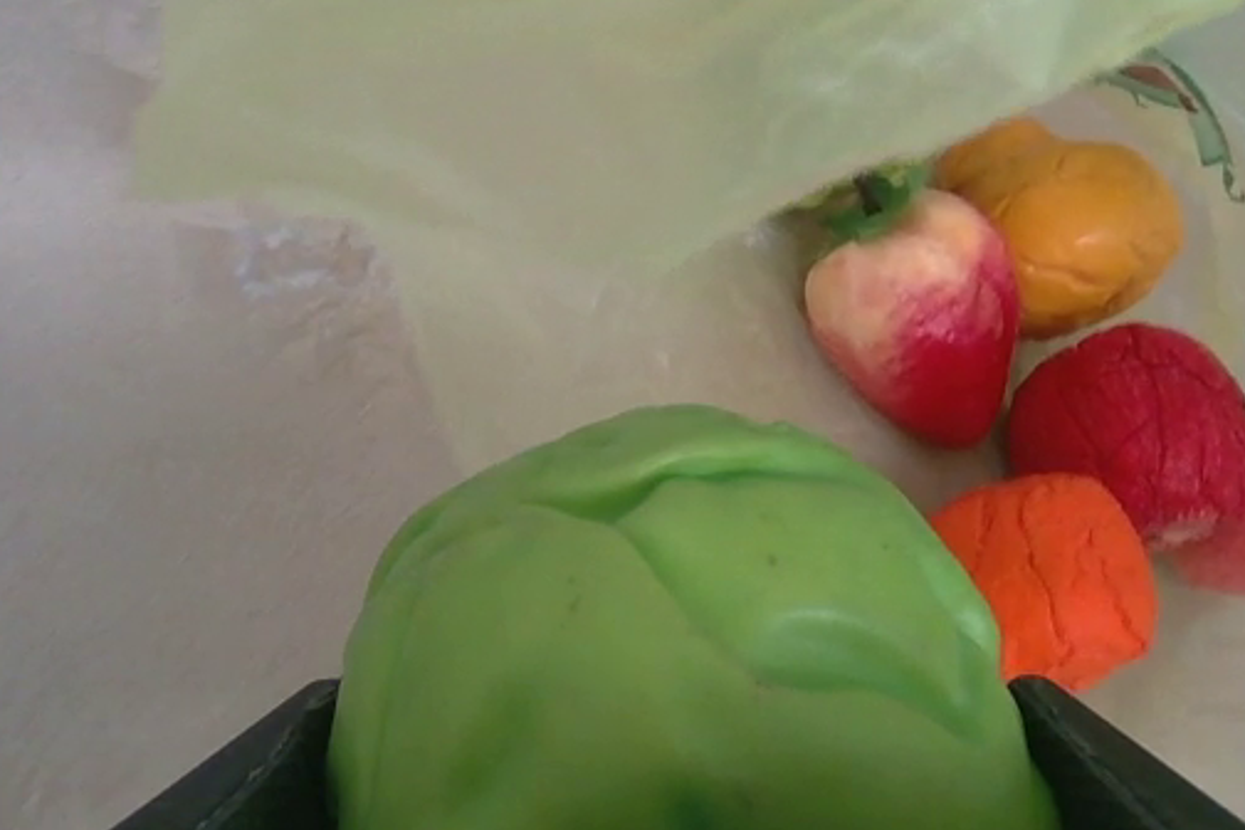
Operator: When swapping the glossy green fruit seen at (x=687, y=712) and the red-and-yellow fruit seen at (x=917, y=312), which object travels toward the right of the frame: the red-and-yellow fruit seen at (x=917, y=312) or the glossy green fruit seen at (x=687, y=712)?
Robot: The glossy green fruit.
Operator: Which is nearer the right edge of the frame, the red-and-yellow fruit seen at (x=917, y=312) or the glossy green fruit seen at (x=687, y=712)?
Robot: The red-and-yellow fruit.
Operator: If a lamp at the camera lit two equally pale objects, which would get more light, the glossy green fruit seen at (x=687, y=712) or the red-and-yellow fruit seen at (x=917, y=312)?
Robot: The glossy green fruit.
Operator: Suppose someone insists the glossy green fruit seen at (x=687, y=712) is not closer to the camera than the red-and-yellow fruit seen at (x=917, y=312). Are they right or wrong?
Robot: Wrong.
